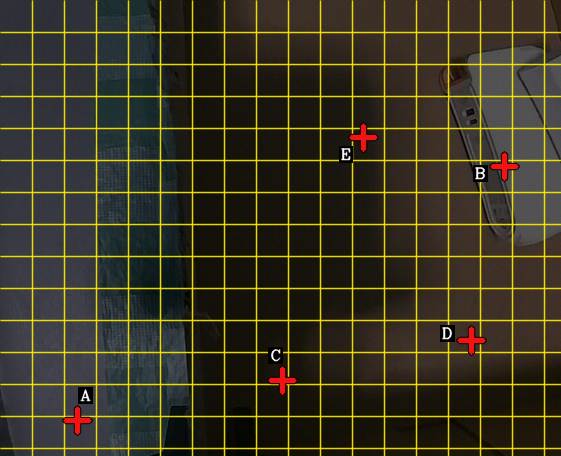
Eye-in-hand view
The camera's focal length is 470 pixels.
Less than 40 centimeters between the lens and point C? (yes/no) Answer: Yes
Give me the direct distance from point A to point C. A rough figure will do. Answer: 9 centimeters
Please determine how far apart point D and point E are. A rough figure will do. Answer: 11 centimeters
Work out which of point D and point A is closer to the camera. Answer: Point A
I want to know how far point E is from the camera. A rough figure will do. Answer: 20 centimeters
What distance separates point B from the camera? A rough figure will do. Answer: 19 centimeters
